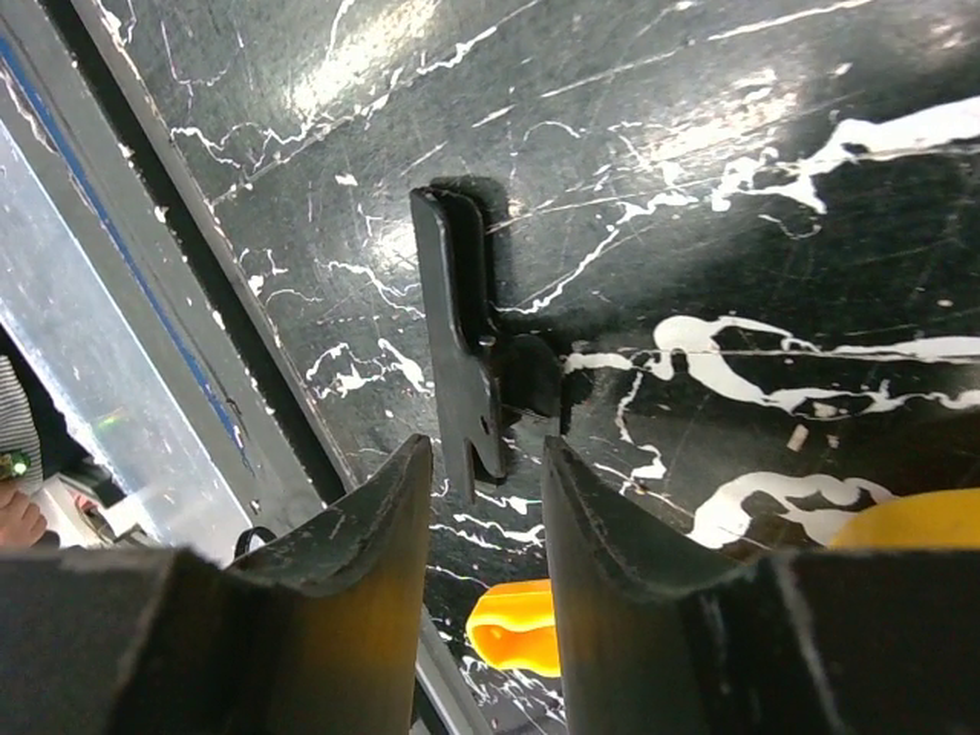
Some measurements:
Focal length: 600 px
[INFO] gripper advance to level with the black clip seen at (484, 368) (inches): 0.5
